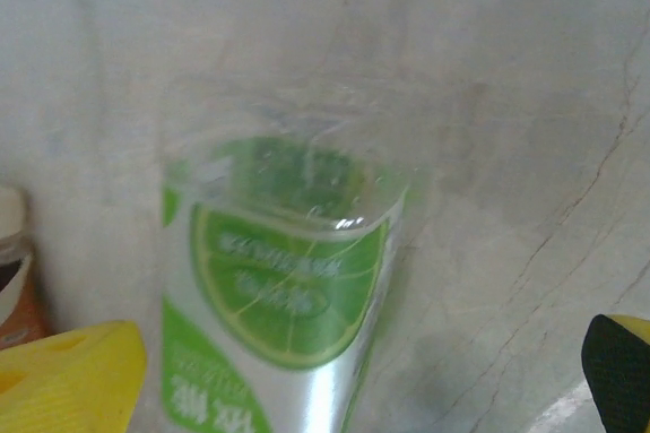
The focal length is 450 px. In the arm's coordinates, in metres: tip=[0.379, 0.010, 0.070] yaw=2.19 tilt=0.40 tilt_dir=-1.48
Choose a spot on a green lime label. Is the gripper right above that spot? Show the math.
Green lime label: pixel (289, 295)
Spot straight below the gripper: (420, 241)
Error right in the image ~ -0.016 m
Error up in the image ~ 0.008 m (measured parallel to the ground, though from here the point appears below the landing spot)
Image right, in the arm's axes = (cos(yaw), sin(yaw)) = (cos(2.19), sin(2.19)) = (-0.580, 0.814)
Image up, in the arm's axes = (-sin(yaw), cos(yaw)) = (-0.814, -0.580)
Move = error right * image right + error up * image up = -0.016 * (-0.580, 0.814) + 0.008 * (-0.814, -0.580) = (0.003, -0.018) m
Target = tip + move = (0.379, 0.010) + (0.003, -0.018) = (0.382, -0.008) m
Length of the move = sqrt(0.003**2 + (-0.018)**2) = 0.018 m
Lined up (within 0.02 m)? 0.018 < 0.02, so yes
